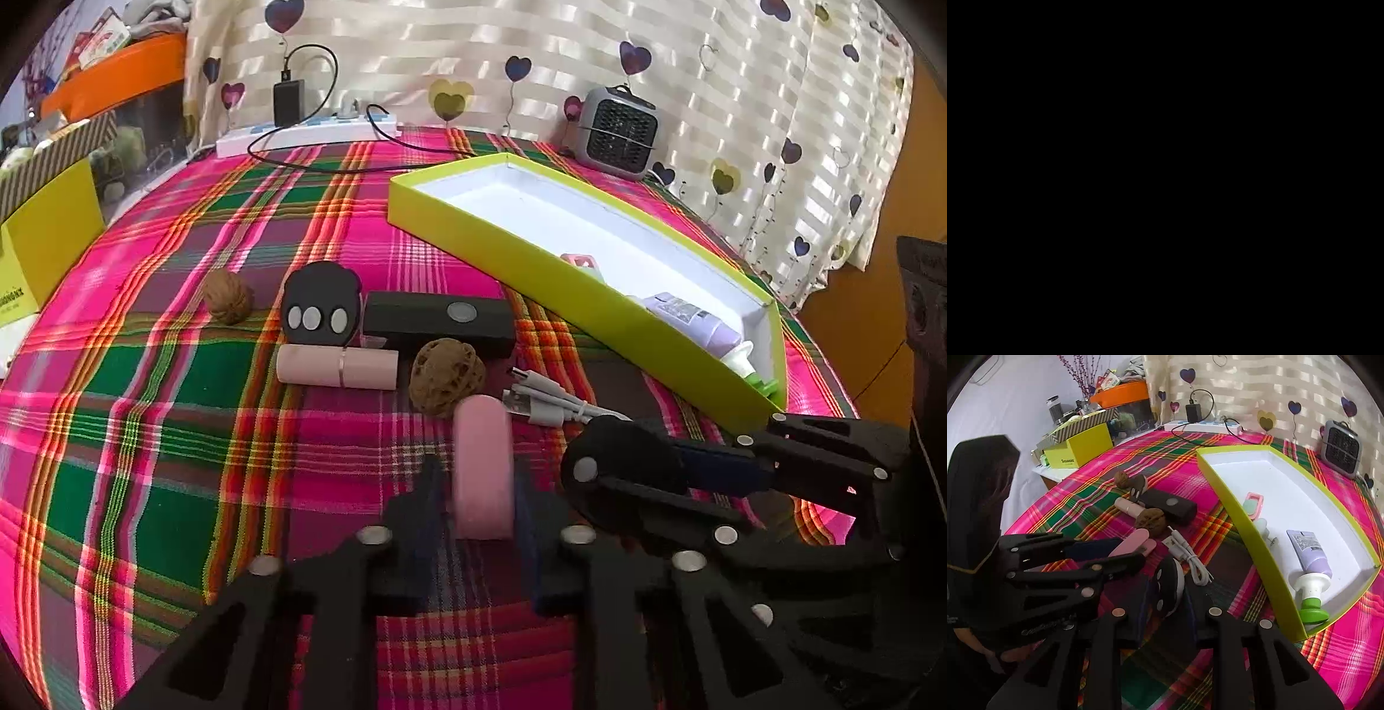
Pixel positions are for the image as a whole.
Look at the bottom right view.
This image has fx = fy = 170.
Prompt: I'm checking: the spot at pixel (1044,595) further than 30 millimeters from the camera?
Response: Yep

Prompt: From the camera, how far is the lime tray near (1269,551)?
Response: 103 millimeters

Prompt: is the yellow box near (1078,449) nearer to camera compared to the purple tube near (1308,551)
Response: Nope

Prompt: By what amount is the spot at pixel (1108,444) deeper than the pink clip near (1133,542)?
Response: 309 millimeters

